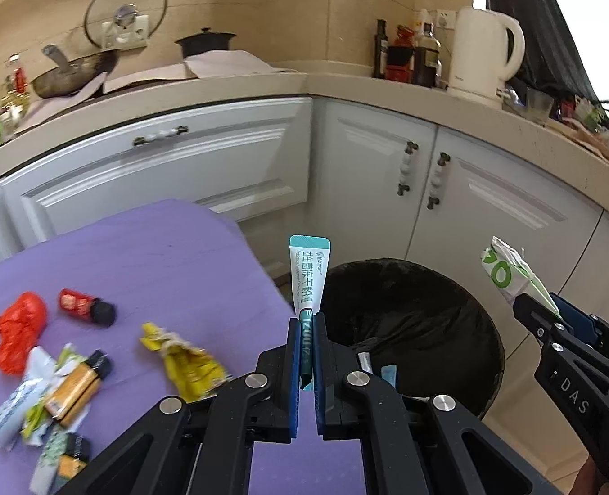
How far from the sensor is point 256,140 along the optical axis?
2.065 feet

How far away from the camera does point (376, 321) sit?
42.4cm

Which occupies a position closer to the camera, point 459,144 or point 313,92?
point 459,144

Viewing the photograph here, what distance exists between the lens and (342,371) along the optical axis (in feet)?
0.272

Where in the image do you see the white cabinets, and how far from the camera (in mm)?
(158, 167), 516 mm

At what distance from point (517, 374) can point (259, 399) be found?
634 mm

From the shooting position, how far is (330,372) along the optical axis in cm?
8.3

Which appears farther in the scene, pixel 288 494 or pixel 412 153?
pixel 412 153

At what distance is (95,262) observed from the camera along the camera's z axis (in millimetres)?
258

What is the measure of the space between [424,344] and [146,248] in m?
0.400

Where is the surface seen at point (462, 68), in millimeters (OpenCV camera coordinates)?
(373, -431, 475)

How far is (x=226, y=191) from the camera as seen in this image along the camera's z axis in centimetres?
65.5

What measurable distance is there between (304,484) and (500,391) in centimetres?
61.9

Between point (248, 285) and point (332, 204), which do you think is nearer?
point (248, 285)

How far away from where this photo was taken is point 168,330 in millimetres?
196

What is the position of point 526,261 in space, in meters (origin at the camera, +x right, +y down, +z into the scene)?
(0.394, 0.020, 0.373)

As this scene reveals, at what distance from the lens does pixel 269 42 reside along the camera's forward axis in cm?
91.4

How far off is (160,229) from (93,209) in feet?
1.022
